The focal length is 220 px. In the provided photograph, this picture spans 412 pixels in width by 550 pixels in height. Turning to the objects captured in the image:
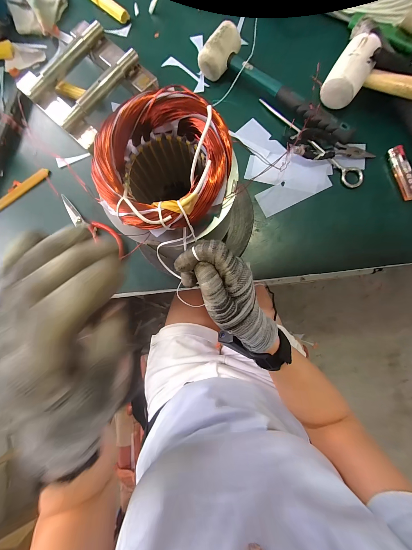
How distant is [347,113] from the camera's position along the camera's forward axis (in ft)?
1.19

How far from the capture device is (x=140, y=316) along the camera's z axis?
104.5 cm

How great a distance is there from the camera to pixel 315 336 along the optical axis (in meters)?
1.03

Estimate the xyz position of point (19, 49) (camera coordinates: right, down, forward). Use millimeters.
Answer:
(-370, -447, 429)

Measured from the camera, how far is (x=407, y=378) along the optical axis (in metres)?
0.95

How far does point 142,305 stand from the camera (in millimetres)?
1039

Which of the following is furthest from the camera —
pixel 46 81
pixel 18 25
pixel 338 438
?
pixel 18 25

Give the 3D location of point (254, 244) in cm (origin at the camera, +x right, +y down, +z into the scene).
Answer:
(8.1, -5.0, 35.8)

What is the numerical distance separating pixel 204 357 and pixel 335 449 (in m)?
0.27

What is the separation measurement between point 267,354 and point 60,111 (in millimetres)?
545

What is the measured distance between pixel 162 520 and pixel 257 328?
0.610 feet

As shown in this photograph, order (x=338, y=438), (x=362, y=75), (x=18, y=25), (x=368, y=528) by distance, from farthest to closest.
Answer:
(x=18, y=25)
(x=362, y=75)
(x=338, y=438)
(x=368, y=528)

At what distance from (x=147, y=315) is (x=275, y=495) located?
3.021 ft

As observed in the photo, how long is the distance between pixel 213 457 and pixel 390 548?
14.6cm

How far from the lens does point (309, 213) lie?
14.02 inches

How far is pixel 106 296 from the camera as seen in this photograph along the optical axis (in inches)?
4.39

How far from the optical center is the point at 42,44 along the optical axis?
432 millimetres

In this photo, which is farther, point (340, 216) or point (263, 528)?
point (340, 216)

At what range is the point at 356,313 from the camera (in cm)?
96.5

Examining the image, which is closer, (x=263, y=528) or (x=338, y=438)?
(x=263, y=528)

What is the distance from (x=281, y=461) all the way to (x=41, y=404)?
0.779ft

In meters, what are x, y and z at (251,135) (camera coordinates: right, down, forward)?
(0.080, -0.244, 0.378)

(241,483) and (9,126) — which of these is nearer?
(241,483)
